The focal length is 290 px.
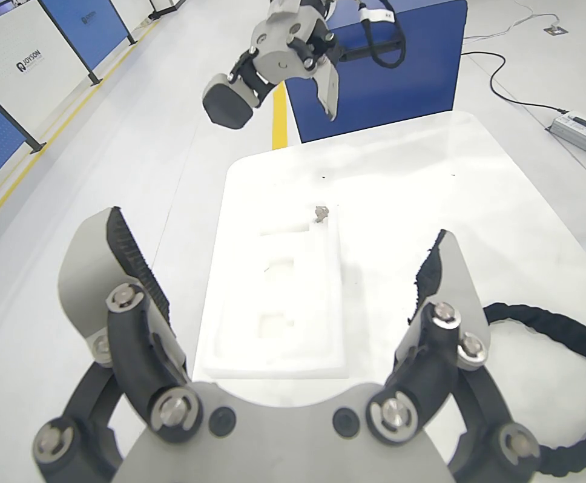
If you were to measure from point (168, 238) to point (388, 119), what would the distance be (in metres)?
1.22

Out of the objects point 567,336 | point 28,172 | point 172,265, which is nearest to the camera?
point 567,336

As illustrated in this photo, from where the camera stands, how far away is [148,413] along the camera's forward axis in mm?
63

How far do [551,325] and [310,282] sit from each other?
0.31 metres

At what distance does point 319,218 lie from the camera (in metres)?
0.52

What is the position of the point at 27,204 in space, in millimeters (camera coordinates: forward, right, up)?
(2097, -2049, 274)

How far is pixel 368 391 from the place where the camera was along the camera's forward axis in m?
0.07

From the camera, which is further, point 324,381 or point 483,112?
point 483,112

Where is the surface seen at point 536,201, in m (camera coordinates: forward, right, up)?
(0.470, 0.408, 0.066)

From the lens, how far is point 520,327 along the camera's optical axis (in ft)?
1.23

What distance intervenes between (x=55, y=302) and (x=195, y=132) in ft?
4.55

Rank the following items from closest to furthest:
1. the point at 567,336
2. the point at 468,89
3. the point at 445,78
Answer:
the point at 567,336 → the point at 445,78 → the point at 468,89

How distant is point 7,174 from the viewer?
249.1cm

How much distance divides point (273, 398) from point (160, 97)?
121.15 inches

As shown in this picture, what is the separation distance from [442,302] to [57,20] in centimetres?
485.7

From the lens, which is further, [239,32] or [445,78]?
[239,32]

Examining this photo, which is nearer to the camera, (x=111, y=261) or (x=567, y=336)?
(x=111, y=261)

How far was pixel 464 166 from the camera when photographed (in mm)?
551

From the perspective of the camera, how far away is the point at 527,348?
35.8cm

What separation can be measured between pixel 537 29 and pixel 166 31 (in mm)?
4884

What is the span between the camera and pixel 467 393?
3.03 inches

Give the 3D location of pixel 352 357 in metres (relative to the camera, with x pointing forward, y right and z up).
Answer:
(0.406, 0.080, -0.157)

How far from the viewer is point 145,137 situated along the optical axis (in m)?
2.26
